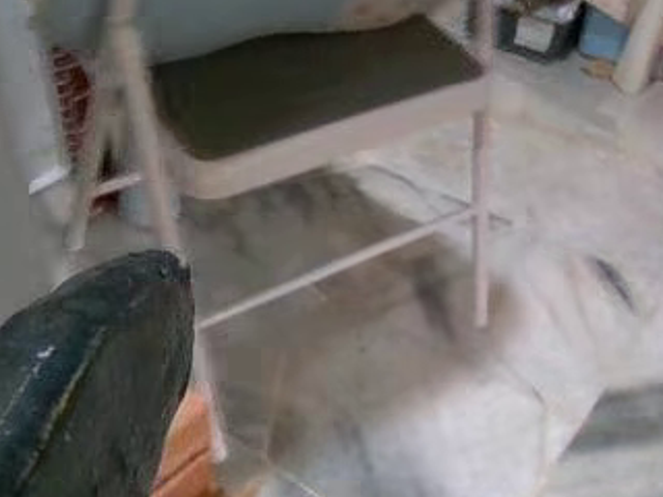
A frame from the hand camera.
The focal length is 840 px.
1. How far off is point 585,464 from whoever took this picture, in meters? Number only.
0.983
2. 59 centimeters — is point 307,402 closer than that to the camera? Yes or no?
No.
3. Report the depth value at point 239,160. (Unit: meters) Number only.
0.779
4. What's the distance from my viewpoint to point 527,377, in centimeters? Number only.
107.6
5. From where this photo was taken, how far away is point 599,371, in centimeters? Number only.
109.0
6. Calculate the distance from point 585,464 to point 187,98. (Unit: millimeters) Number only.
618
